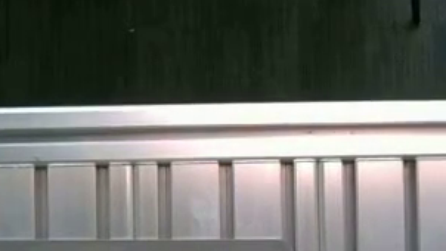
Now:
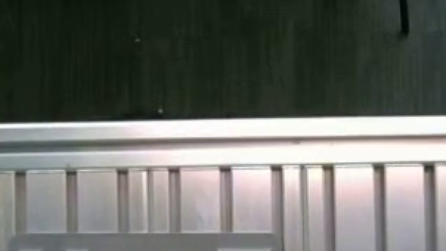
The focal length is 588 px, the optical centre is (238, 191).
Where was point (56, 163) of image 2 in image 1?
[23, 155]
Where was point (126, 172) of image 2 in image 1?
[106, 166]
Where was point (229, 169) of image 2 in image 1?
[230, 163]
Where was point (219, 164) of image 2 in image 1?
[218, 157]
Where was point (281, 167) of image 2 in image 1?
[292, 161]
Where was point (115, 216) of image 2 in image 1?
[94, 219]
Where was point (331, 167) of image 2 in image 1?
[352, 161]
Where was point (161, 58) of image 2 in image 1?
[157, 50]
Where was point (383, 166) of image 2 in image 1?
[414, 159]
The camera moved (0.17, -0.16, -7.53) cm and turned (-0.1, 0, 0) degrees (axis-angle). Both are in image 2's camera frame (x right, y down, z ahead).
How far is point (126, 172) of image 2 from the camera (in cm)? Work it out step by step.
Same point in image 1: (106, 166)
Lens distortion: small
Corrected for the turn = (106, 166) rotated by (0.1, 0, 0) degrees = (106, 165)
Parallax in x = 106 - 126 = -20 px
Pixels from centre = 106 - 238 = -132 px
Depth = (focal length * move right - pixels from centre * move ahead) / parallax = (588 * 0.17 - (-132) * (-7.53)) / (-20) = (99.96 - 993.96) / (-20) = -894 / (-20) = 44.7 cm
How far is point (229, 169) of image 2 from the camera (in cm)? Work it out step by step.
Same point in image 1: (230, 163)
Lens distortion: small
Corrected for the turn = (230, 163) rotated by (0.1, 0, 0) degrees = (230, 162)
Parallax in y = 162 - 169 = -7 px, too small to triangulate
Estimated depth ≈ 45.5 cm
